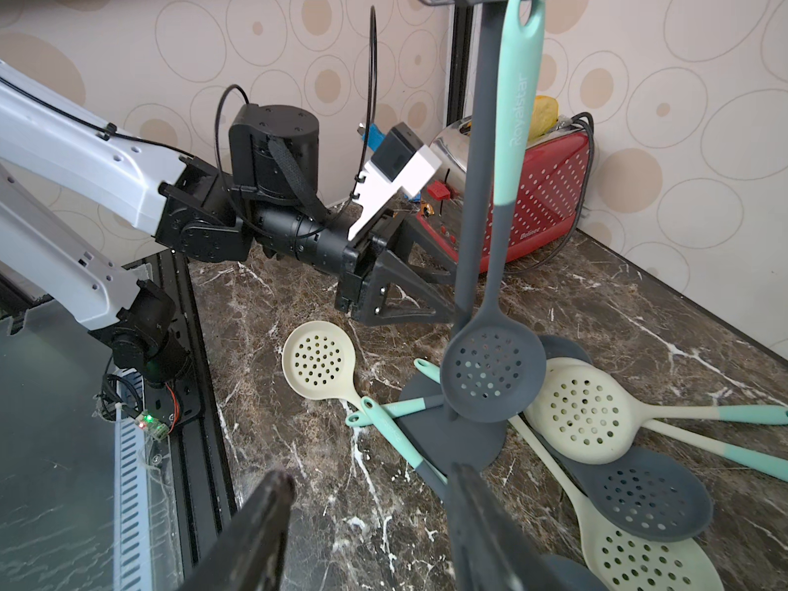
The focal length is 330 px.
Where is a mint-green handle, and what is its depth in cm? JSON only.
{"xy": [521, 42], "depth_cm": 15.9}
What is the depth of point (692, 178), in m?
0.499
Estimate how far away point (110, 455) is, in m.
0.442
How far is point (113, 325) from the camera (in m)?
0.403
